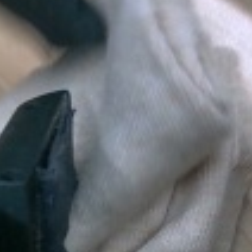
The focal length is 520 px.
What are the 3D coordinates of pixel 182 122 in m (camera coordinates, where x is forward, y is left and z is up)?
(0.082, -0.009, 0.001)

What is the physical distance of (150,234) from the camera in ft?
0.29

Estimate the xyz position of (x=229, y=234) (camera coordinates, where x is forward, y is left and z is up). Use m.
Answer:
(0.117, -0.023, -0.024)

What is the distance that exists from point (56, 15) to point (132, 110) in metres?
0.04

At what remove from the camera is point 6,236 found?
63mm

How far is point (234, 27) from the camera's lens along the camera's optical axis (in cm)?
14.0

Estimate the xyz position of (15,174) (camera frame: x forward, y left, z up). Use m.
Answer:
(0.064, 0.013, -0.006)

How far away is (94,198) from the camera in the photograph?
3.32 inches

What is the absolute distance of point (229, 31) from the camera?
0.14 metres

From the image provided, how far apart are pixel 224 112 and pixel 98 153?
0.85 inches

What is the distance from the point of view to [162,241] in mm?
87

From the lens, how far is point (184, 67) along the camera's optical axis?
8.4 centimetres

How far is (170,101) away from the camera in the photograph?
8.2 cm

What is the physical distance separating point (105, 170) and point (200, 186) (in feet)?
0.06

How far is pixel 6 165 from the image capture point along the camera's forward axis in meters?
0.07
